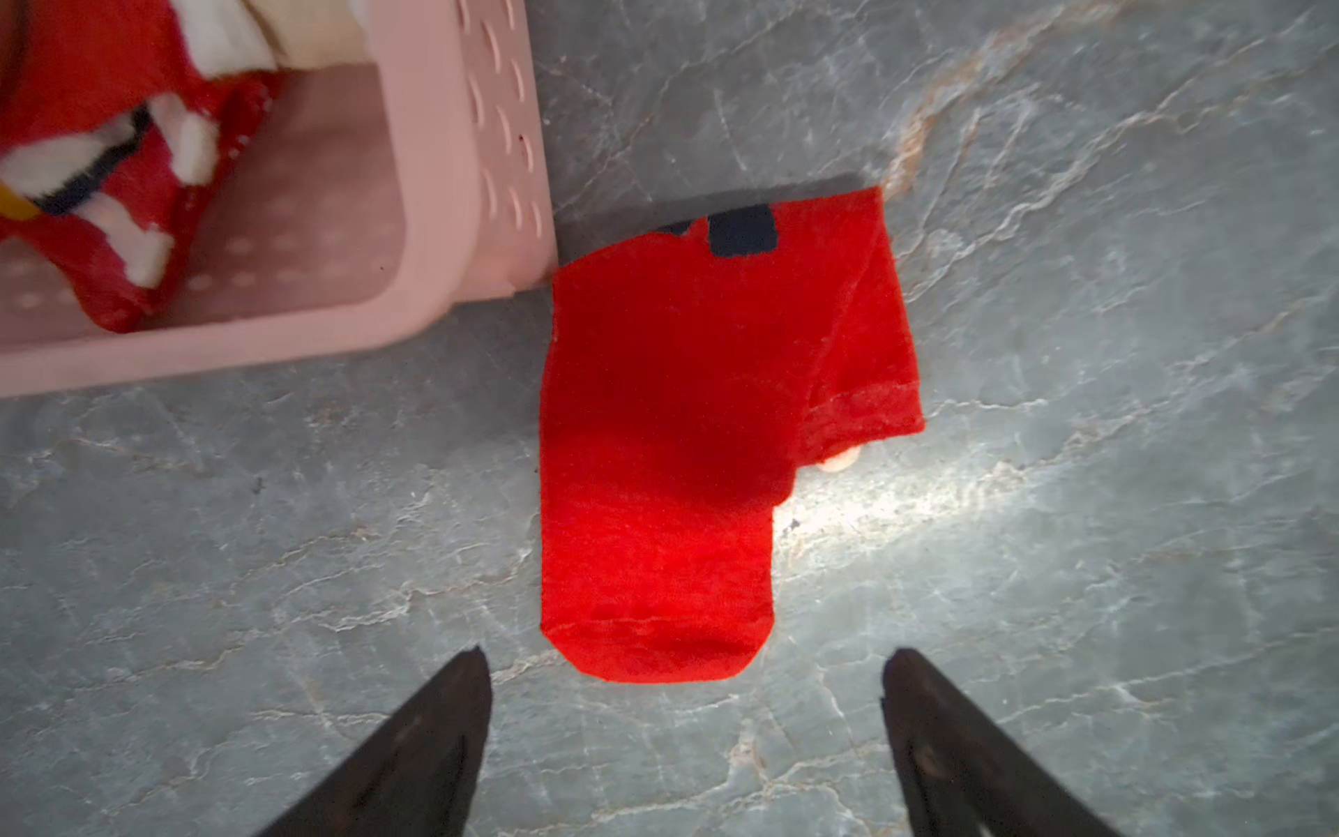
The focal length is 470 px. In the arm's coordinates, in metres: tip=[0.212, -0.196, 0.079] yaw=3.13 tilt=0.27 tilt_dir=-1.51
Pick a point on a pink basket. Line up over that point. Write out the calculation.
Pink basket: at (411, 213)
Spot straight below the gripper: (679, 540)
Offset right in the image ≈ -0.034 m
Offset up in the image ≈ 0.080 m
Image right, in the arm's axes = (cos(yaw), sin(yaw)) = (cos(3.13), sin(3.13)) = (-1.000, 0.012)
Image up, in the arm's axes = (-sin(yaw), cos(yaw)) = (-0.012, -1.000)
Move = offset right · image right + offset up · image up = -0.034 · (-1.000, 0.012) + 0.080 · (-0.012, -1.000) = (0.033, -0.080) m
Goal = tip + move = (0.212, -0.196) + (0.033, -0.080) = (0.245, -0.276) m
Distance to move = √(0.033² + (-0.080)²) = 0.087 m
Lined up to begin with (within 0.02 m)? 0.087 ≥ 0.02, so no
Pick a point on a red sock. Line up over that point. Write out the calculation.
Red sock: at (732, 356)
Spot straight below the gripper: (679, 540)
Offset right in the image ≈ 0.015 m
Offset up in the image ≈ 0.056 m
Image right, in the arm's axes = (cos(yaw), sin(yaw)) = (cos(3.13), sin(3.13)) = (-1.000, 0.012)
Image up, in the arm's axes = (-sin(yaw), cos(yaw)) = (-0.012, -1.000)
Move = offset right · image right + offset up · image up = 0.015 · (-1.000, 0.012) + 0.056 · (-0.012, -1.000) = (-0.016, -0.056) m
Goal = tip + move = (0.212, -0.196) + (-0.016, -0.056) = (0.196, -0.252) m
Distance to move = √((-0.016)² + (-0.056)²) = 0.058 m
Lined up to begin with (within 0.02 m)? 0.058 ≥ 0.02, so no
